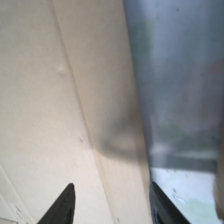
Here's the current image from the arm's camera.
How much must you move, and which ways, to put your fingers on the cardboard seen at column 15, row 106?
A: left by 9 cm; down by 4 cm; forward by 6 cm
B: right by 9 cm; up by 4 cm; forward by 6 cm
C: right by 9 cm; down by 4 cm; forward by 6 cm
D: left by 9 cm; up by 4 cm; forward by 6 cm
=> D
